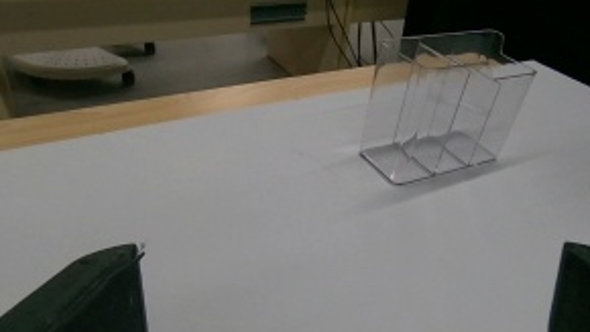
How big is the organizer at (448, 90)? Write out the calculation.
True size ≈ 13.3 cm
Edges: (367, 114), (521, 99)
Size in pixels = √((521 − 367)² + (114 − 99)²) = 155 px
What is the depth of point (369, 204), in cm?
35.1
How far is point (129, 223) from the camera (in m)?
0.310
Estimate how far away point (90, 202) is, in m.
0.323
